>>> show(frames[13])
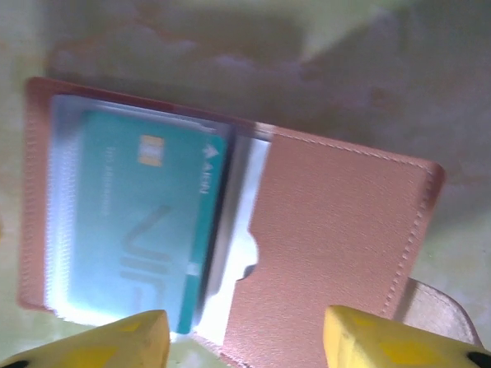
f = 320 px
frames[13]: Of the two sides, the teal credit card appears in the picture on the left.
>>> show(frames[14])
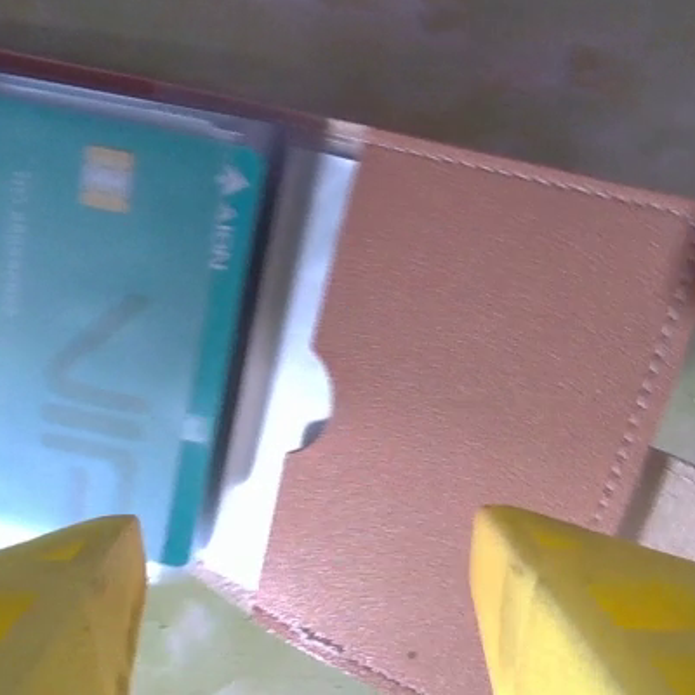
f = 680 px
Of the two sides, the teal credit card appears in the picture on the left.
